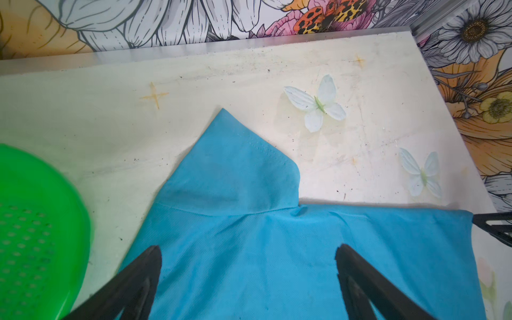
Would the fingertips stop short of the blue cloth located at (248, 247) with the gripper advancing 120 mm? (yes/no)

No.

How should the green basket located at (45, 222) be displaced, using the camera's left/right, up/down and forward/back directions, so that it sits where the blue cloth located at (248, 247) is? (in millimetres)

Right 119 mm, then down 70 mm, then forward 116 mm.

